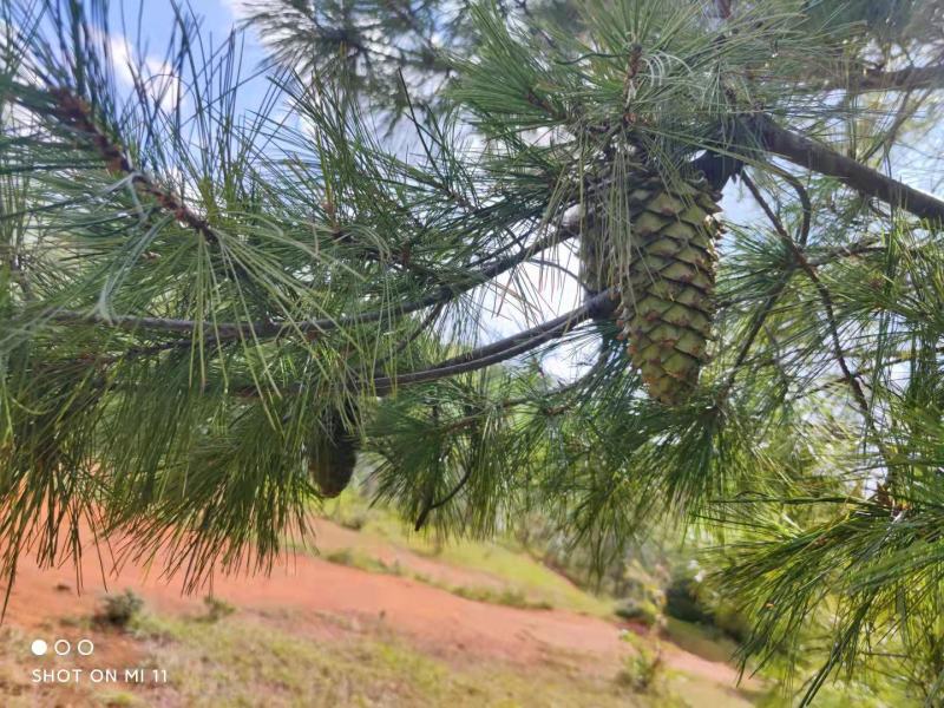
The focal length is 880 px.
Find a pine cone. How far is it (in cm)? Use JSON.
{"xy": [664, 280], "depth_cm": 59.3}
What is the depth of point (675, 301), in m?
0.596
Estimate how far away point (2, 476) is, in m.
0.607
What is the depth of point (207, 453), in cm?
75.1
